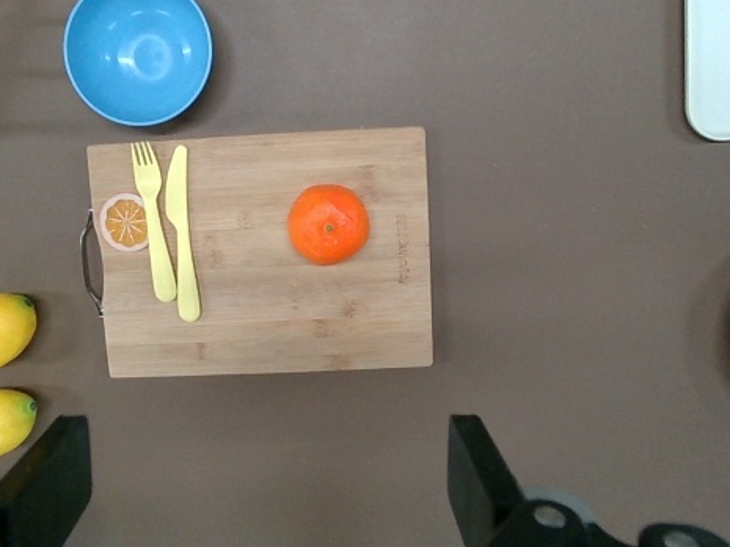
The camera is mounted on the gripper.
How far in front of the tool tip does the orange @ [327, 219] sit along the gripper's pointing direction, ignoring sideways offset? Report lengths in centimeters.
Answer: Around 37.2 centimeters forward.
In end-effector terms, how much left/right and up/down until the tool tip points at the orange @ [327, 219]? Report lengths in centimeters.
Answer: 2.5 centimeters right and 1.2 centimeters up.
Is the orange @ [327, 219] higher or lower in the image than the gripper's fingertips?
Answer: In the image, the orange @ [327, 219] appears higher than the gripper's fingertips.
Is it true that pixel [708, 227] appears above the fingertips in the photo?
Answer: Yes.
